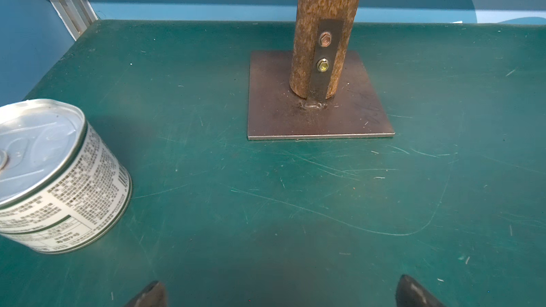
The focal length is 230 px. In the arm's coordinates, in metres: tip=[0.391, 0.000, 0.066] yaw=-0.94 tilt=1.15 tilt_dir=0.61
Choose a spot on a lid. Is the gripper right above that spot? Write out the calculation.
Lid: pixel (14, 145)
Spot straight below the gripper: (275, 305)
Offset right in the image ≈ -0.161 m
Offset up in the image ≈ 0.072 m
Image right, in the arm's axes = (cos(yaw), sin(yaw)) = (cos(-0.94), sin(-0.94)) = (0.590, -0.808)
Image up, in the arm's axes = (-sin(yaw), cos(yaw)) = (0.808, 0.590)
Move = offset right * image right + offset up * image up = -0.161 * (0.590, -0.808) + 0.072 * (0.808, 0.590) = (-0.037, 0.173) m
Goal = tip + move = (0.391, 0.000) + (-0.037, 0.173) = (0.354, 0.173) m
Length of the move = sqrt((-0.037)^2 + 0.173^2) = 0.177 m
Lined up (within 0.02 m)? 0.177 >= 0.02, so no
